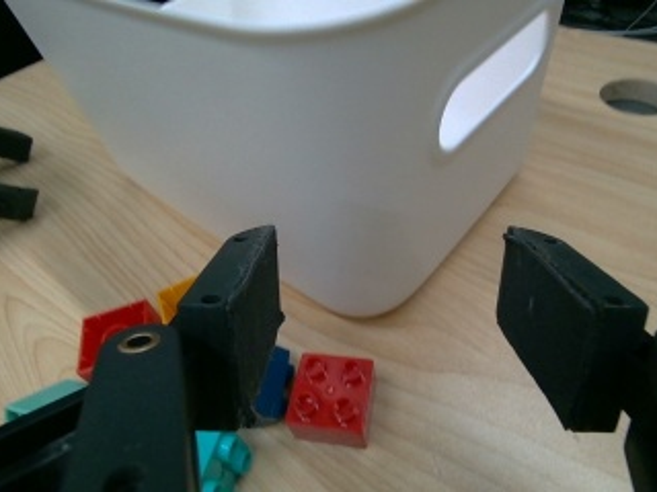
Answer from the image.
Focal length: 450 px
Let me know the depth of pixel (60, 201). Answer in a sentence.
I'd say 33.1 centimetres.
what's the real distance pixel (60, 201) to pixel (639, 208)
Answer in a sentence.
I'd say 38.0 centimetres.
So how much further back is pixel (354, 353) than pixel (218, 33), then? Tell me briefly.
9.6 centimetres, approximately.
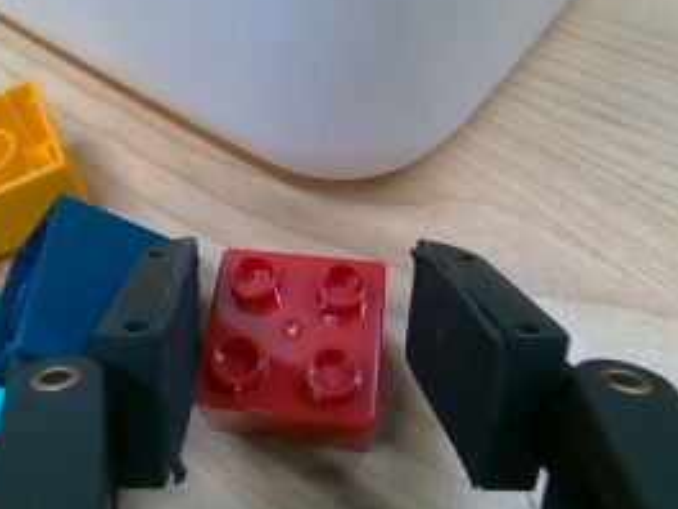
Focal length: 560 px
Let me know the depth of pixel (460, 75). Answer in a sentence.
I'd say 11.2 centimetres.
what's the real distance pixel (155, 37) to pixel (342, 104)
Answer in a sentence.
I'd say 4.4 centimetres.
